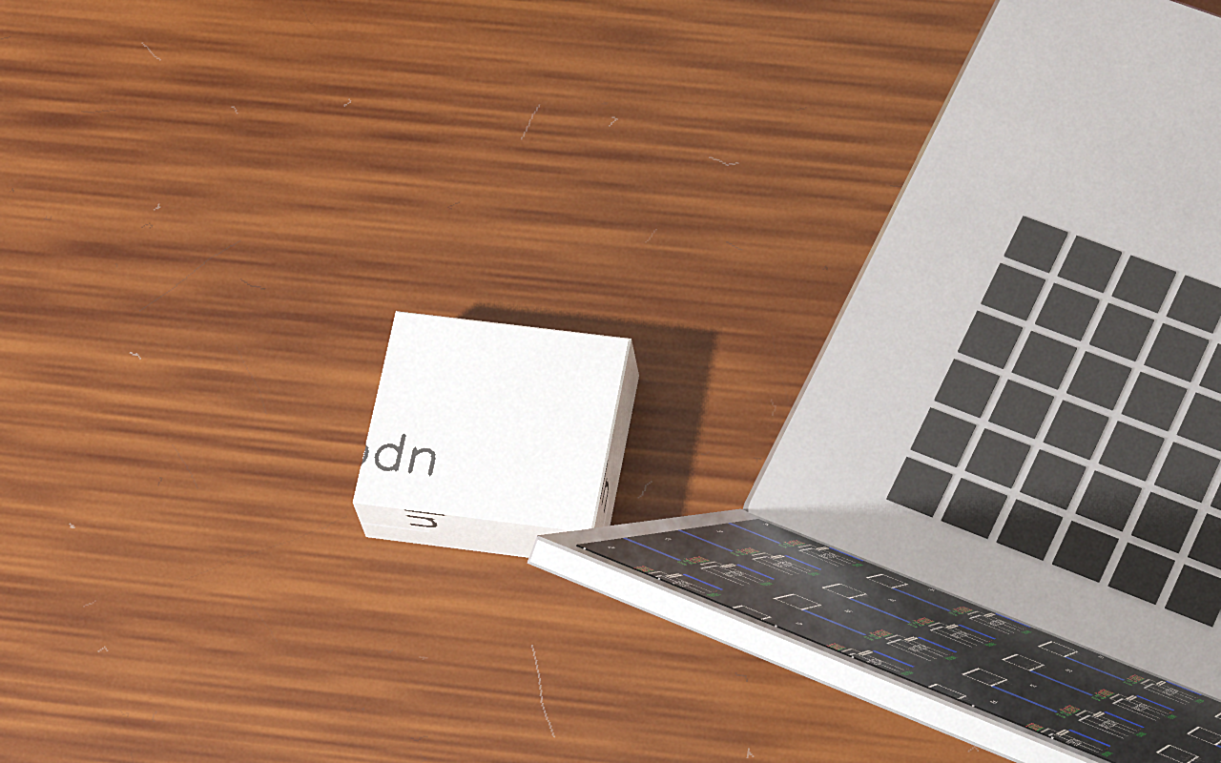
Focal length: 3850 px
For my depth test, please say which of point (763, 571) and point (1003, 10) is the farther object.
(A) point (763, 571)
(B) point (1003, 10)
B
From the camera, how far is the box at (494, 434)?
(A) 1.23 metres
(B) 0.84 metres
A
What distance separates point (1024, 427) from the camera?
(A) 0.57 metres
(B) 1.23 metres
B
